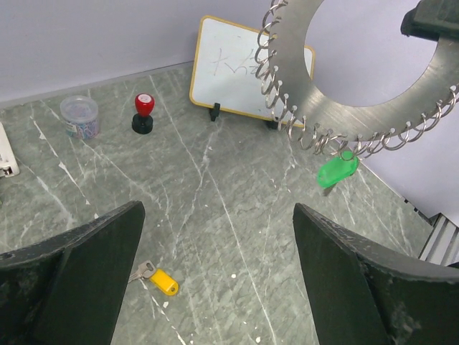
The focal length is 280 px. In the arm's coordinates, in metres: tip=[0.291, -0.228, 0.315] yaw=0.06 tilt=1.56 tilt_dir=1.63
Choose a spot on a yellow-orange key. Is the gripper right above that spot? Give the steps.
Yellow-orange key: at (166, 284)
Where the gripper would land: (161, 327)
Error right in the picture ≈ -0.002 m
Error up in the picture ≈ 0.053 m
Picture right, in the arm's axes = (cos(yaw), sin(yaw)) = (cos(0.06), sin(0.06)) = (0.998, 0.060)
Picture up, in the arm's axes = (-sin(yaw), cos(yaw)) = (-0.060, 0.998)
Move = error right * picture right + error up * picture up = -0.002 * (0.998, 0.060) + 0.053 * (-0.060, 0.998) = (-0.005, 0.053) m
Goal = tip + move = (0.291, -0.228) + (-0.005, 0.053) = (0.286, -0.175) m
Length of the move = sqrt((-0.005)^2 + 0.053^2) = 0.053 m
Lined up (within 0.02 m)? 0.053 >= 0.02, so no
